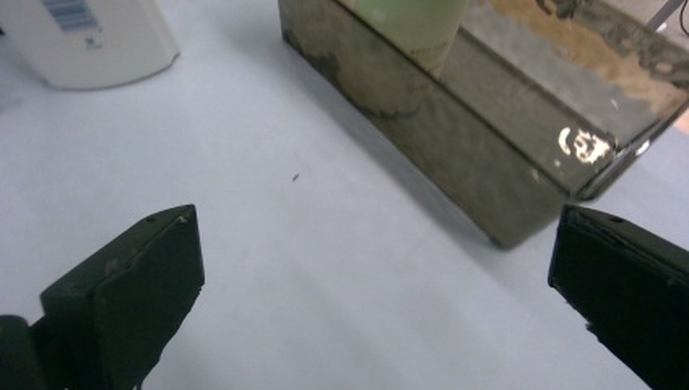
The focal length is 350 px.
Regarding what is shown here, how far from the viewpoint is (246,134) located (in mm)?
260

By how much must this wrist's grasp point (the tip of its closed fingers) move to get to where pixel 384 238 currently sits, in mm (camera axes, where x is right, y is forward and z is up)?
(17, 116, -22)

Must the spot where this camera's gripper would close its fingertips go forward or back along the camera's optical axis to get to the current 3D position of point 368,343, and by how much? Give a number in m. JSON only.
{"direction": "forward", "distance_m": 0.086}

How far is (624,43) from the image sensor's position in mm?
240

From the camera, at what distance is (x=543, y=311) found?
0.698ft

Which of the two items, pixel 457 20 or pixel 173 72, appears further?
pixel 173 72

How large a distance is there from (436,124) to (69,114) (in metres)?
0.264

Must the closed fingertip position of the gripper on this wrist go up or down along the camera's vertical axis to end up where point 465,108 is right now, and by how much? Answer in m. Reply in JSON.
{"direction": "up", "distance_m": 0.051}

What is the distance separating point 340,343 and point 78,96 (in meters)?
0.265

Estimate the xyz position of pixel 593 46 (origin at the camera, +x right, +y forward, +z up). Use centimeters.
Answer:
(18.2, 25.5, 10.8)

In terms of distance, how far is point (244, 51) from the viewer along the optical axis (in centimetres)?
30.2

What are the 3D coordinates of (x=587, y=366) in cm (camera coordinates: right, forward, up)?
(13.9, 20.0, -9.8)

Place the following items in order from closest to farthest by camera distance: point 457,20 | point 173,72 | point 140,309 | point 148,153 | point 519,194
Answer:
point 140,309
point 519,194
point 457,20
point 148,153
point 173,72

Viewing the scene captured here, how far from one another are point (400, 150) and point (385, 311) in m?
0.113

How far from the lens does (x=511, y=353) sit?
20.1 centimetres

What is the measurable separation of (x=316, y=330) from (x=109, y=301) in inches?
6.18

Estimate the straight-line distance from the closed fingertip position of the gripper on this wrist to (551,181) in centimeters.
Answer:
10.3

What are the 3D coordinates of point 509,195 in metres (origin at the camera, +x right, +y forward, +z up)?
(0.090, 0.192, -0.001)

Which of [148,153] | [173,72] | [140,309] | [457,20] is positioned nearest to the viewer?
[140,309]

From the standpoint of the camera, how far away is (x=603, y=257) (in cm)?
7.0

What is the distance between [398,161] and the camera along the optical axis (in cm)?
25.7

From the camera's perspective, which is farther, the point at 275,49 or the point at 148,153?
the point at 275,49

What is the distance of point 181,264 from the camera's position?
0.076 meters

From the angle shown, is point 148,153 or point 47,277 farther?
point 148,153

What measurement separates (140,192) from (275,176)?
8.9 cm

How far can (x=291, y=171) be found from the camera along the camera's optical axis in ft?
0.813

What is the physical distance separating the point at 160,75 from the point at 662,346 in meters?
0.325
